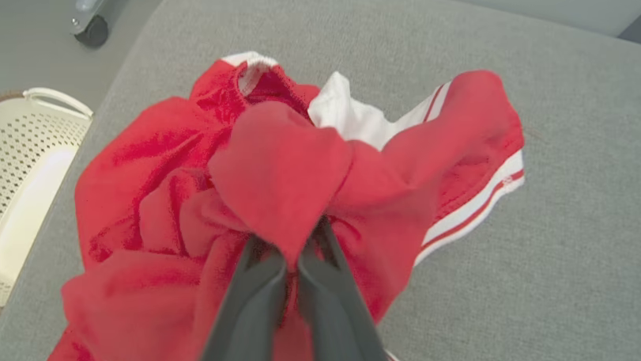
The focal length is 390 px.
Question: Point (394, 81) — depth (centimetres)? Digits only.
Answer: 33

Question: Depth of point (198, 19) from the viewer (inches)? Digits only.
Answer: 15

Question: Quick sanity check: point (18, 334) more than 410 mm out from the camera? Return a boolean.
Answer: false

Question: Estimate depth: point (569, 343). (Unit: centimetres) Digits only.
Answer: 26

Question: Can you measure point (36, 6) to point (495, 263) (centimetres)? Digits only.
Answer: 104

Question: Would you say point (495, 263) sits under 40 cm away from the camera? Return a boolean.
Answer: true

